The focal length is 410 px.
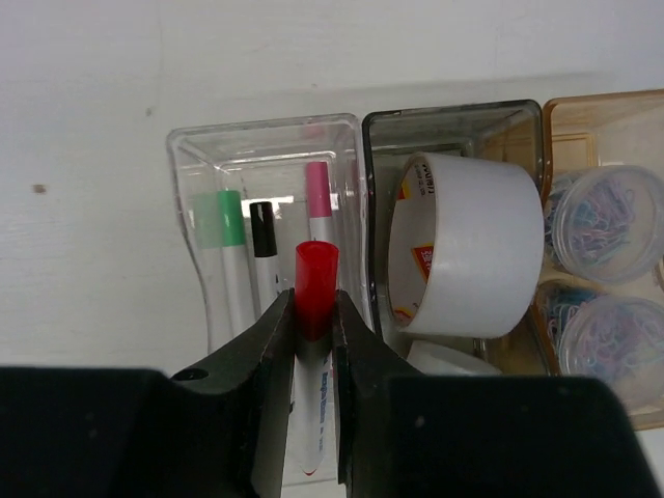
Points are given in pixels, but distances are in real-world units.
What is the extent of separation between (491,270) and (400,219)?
0.083 metres

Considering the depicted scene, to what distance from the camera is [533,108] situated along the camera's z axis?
0.580 ft

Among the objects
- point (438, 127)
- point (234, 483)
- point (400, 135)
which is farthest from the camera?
point (400, 135)

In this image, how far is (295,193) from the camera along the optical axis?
0.233m

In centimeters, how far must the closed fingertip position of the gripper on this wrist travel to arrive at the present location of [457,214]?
6.4

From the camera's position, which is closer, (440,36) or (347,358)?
(347,358)

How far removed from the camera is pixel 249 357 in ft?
0.280

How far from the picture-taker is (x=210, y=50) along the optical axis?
220 millimetres

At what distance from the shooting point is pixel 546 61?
0.239m

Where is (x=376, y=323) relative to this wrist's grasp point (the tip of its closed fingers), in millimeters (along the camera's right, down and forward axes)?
(28, 17, 51)

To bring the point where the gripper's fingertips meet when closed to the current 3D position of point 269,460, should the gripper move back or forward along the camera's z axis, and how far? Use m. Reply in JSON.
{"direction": "back", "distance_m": 0.066}

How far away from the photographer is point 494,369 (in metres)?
0.210

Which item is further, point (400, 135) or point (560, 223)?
point (400, 135)

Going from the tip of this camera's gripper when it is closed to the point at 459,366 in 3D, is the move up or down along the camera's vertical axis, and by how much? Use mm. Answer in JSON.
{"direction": "down", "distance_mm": 39}

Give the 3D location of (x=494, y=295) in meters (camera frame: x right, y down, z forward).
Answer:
(0.065, 0.016, 0.161)

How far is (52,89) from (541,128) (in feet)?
0.810

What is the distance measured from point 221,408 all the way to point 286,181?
0.638 ft

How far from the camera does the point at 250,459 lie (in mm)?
65

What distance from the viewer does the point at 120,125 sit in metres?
0.220

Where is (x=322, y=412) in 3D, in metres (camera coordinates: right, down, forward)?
(-0.004, 0.059, 0.153)

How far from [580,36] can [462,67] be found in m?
0.076

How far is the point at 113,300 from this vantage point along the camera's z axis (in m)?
0.229

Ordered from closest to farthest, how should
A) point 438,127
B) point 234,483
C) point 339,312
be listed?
point 234,483 → point 339,312 → point 438,127

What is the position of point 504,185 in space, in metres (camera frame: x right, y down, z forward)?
(0.071, -0.029, 0.166)

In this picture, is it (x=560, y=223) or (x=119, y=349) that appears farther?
(x=119, y=349)

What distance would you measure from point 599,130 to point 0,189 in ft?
1.123

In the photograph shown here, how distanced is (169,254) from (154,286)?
21 millimetres
